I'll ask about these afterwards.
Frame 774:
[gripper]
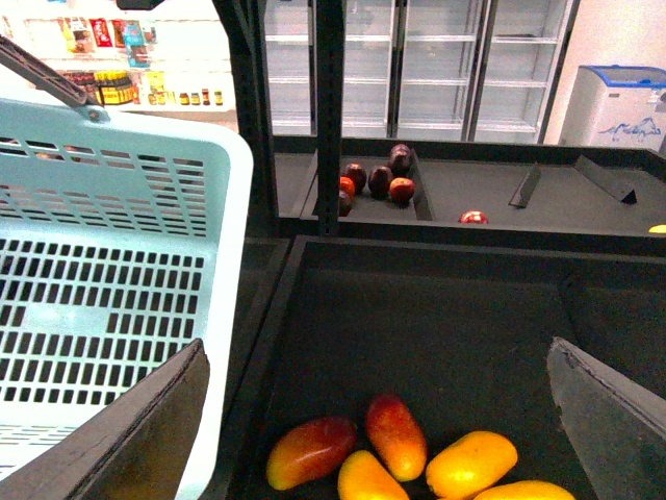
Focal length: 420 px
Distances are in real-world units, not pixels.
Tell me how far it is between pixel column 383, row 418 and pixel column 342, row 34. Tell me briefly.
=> Looks like 23.1 inches.
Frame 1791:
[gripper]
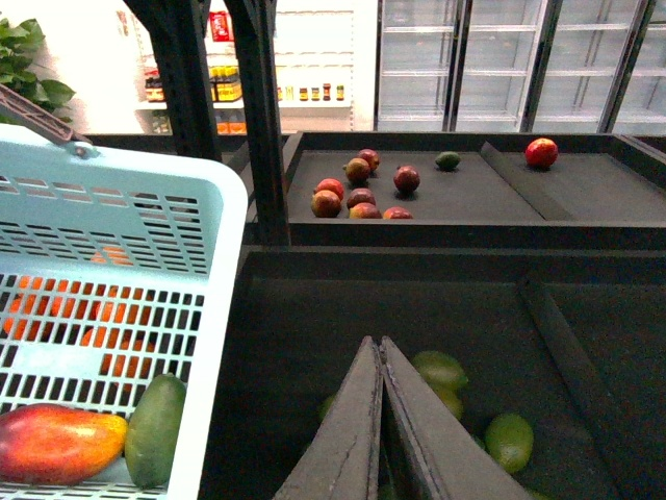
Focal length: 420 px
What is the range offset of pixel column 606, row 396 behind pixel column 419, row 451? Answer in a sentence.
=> My estimate is 21.1 inches.
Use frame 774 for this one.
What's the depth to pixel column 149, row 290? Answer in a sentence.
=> The depth is 18.0 inches.
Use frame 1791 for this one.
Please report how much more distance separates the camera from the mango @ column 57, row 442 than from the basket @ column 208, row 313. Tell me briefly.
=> Something like 3.2 inches.
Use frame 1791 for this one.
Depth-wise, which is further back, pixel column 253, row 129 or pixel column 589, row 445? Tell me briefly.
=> Looks like pixel column 253, row 129.
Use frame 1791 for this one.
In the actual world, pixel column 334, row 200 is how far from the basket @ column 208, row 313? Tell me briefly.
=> Just about 28.5 inches.
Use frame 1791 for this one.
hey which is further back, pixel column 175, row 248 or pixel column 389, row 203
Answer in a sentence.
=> Pixel column 389, row 203 is the farther one.
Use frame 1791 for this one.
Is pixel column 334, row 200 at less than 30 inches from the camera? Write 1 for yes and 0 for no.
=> 0
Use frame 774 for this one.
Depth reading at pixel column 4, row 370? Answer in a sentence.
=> It's about 16.2 inches away.
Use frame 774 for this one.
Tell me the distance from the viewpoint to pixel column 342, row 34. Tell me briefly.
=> About 26.3 inches.
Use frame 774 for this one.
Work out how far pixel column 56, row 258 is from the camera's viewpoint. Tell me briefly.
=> 17.8 inches.
